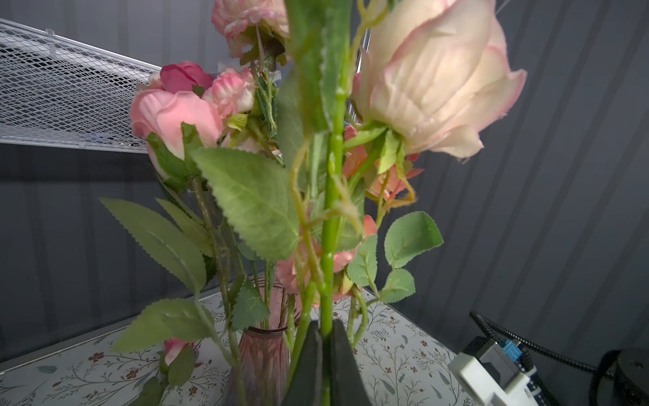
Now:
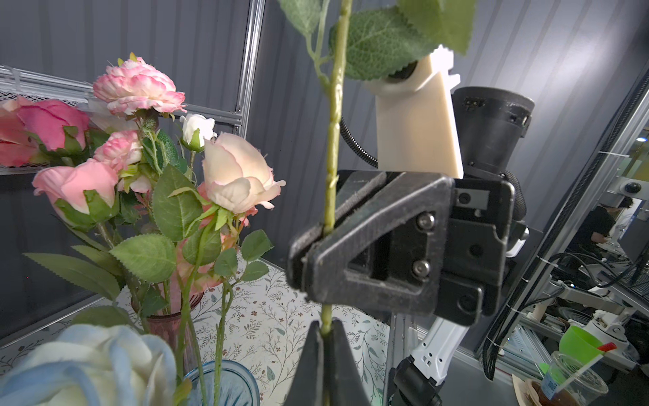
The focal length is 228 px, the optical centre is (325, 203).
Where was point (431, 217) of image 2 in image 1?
out of view
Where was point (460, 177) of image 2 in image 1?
out of view
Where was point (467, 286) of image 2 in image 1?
moved
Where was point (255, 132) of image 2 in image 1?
hidden
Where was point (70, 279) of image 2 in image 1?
[147, 249]
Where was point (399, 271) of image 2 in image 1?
moved
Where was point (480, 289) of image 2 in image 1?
moved
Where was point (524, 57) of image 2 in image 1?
out of view
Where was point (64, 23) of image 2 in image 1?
[209, 28]
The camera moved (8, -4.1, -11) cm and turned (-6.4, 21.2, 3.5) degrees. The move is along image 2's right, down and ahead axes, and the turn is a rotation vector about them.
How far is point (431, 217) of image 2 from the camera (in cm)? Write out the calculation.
Same point in image 1: out of view, so can't triangulate
Estimated depth ≈ 10.5 cm
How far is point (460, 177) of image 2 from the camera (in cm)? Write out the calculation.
Same point in image 1: out of view, so can't triangulate
Estimated depth ≈ 12.9 cm
